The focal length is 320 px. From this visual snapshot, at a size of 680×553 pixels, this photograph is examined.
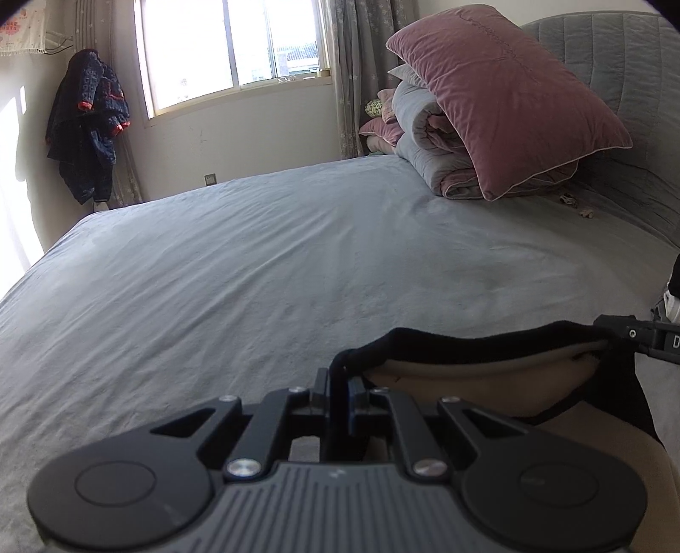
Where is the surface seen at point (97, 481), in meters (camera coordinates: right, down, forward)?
(-0.052, 0.039, 0.045)

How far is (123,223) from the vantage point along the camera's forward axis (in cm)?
96.9

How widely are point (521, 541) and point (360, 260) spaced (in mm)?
486

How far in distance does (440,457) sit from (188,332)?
16.04 inches

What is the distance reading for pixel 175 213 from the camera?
3.046ft

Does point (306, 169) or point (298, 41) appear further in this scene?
point (298, 41)

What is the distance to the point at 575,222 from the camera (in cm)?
55.4

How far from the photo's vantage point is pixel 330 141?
204.2 cm

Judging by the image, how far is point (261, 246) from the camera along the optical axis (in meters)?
0.597

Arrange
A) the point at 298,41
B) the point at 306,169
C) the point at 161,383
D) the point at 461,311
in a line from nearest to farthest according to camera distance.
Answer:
the point at 161,383 < the point at 461,311 < the point at 306,169 < the point at 298,41

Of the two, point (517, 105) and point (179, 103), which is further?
point (179, 103)

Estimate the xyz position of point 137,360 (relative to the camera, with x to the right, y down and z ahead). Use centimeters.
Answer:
(-26.6, 8.0, 35.7)

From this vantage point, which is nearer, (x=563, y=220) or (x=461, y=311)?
(x=461, y=311)

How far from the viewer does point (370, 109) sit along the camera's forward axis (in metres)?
1.725

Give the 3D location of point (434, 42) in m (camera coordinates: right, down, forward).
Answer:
(0.242, -0.648, 0.578)

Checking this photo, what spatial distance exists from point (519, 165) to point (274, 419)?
663 mm

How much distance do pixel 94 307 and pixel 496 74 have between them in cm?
94.9

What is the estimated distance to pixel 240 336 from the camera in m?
0.387

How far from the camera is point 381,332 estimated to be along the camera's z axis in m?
0.363

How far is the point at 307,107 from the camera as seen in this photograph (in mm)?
1905

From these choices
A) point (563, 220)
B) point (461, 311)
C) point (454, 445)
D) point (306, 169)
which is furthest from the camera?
point (306, 169)

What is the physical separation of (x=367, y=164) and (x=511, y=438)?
117.2cm

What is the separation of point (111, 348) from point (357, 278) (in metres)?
0.391
